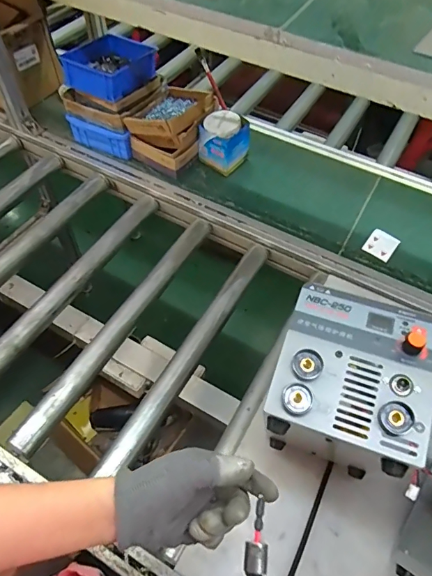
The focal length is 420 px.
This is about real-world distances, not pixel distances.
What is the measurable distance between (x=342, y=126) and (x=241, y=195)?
421 millimetres

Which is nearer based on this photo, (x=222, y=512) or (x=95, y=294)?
(x=222, y=512)

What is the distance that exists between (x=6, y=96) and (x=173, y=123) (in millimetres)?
455

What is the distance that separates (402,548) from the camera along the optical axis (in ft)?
1.880

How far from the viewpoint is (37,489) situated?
1.169ft

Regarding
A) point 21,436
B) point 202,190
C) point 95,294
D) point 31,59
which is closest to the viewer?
point 21,436

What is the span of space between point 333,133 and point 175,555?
3.539 ft

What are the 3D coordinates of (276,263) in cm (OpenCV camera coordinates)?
(13.4, -5.4, 93.5)

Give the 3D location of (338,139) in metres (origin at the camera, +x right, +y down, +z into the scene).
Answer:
(0.341, -0.413, 1.168)

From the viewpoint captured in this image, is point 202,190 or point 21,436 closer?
point 21,436

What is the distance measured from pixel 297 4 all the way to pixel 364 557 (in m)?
0.840

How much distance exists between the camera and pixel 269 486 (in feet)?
1.221

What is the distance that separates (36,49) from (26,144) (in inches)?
9.59

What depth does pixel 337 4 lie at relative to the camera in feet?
2.209

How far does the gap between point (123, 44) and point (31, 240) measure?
55.9 centimetres

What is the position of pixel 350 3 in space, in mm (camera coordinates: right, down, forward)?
(218, -462, 680)

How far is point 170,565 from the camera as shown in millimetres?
576

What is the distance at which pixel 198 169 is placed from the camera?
3.468 ft

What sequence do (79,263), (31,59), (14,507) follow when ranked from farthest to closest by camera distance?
(31,59) → (79,263) → (14,507)

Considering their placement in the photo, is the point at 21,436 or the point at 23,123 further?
the point at 23,123

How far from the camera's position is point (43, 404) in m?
0.703

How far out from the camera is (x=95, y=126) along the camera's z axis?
1.024m

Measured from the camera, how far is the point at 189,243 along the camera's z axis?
92.3 centimetres
